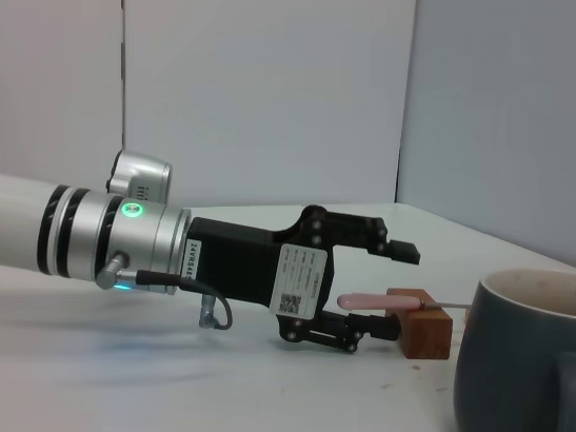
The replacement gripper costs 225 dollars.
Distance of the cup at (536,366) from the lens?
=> About 28.8 cm.
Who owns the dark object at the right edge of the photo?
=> Can't tell from the photo.
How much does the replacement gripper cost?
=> The replacement gripper costs 225 dollars.
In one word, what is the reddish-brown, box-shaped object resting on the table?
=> Block
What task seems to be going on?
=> Picking up a pink-handled utensil.
